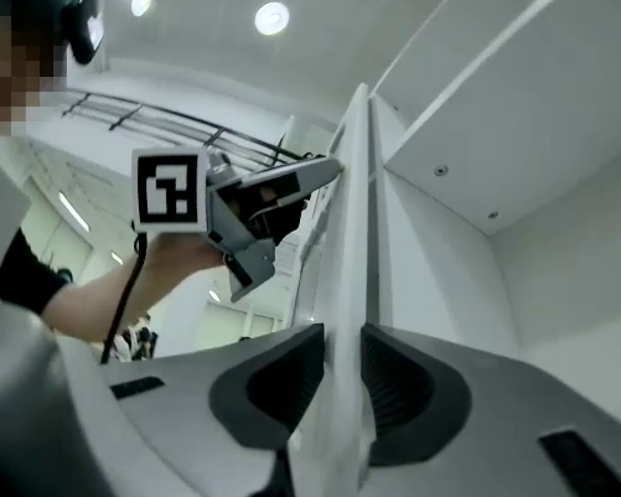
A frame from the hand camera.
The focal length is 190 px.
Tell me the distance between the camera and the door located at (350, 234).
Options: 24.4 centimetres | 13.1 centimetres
13.1 centimetres

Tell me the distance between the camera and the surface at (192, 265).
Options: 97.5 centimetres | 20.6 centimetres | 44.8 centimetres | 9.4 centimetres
20.6 centimetres

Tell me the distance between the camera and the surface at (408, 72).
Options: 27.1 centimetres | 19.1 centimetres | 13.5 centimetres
27.1 centimetres

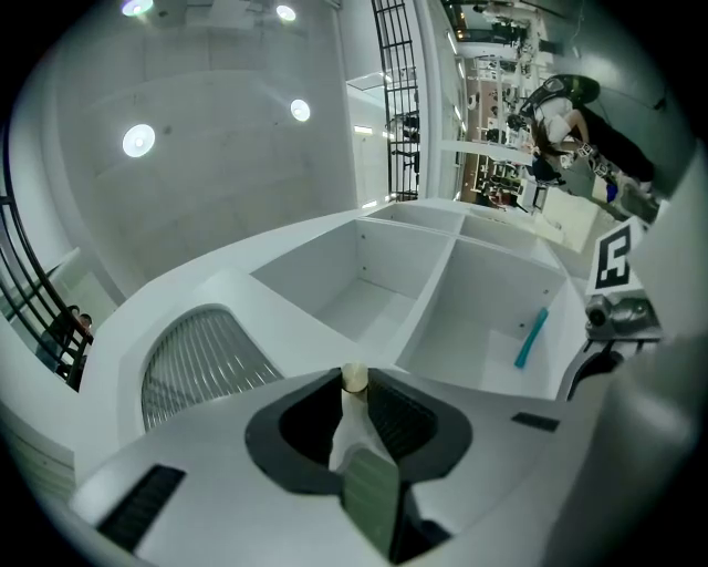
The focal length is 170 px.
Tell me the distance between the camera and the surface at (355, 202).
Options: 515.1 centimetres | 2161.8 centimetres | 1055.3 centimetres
515.1 centimetres

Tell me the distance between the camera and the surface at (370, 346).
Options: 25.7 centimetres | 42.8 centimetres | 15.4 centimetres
42.8 centimetres

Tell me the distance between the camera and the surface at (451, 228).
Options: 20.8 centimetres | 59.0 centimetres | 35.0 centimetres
59.0 centimetres

